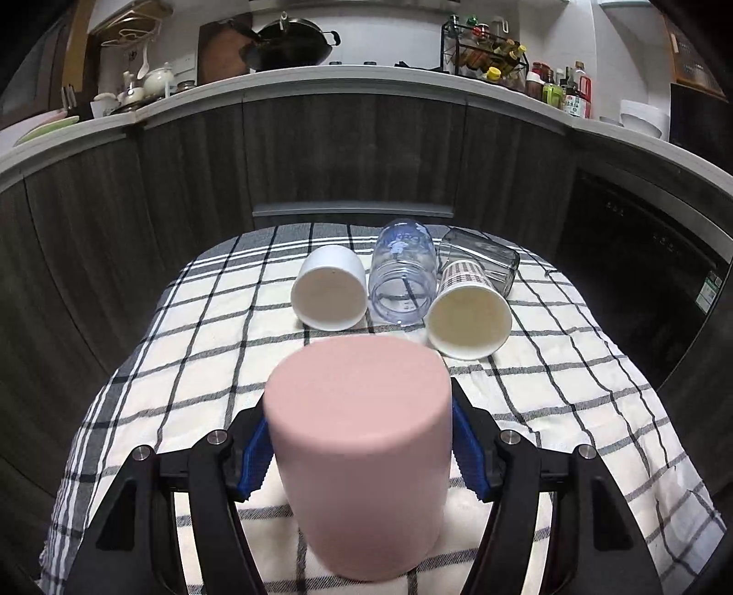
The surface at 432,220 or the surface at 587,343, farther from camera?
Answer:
the surface at 432,220
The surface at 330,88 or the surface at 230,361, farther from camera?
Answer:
the surface at 330,88
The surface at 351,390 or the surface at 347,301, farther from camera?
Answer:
the surface at 347,301
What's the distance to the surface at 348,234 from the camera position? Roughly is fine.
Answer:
44 cm
